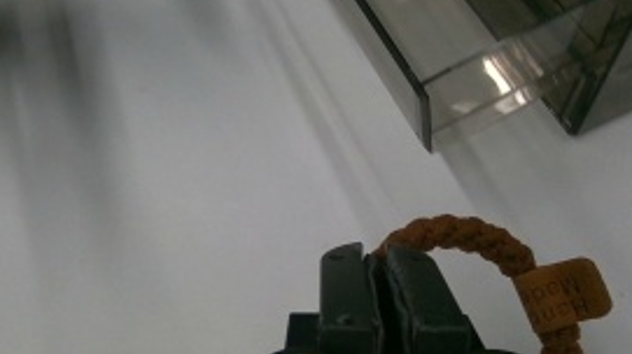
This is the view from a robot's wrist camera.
A grasp on the tan tag requires a jaw opening of about 1.3 centimeters.
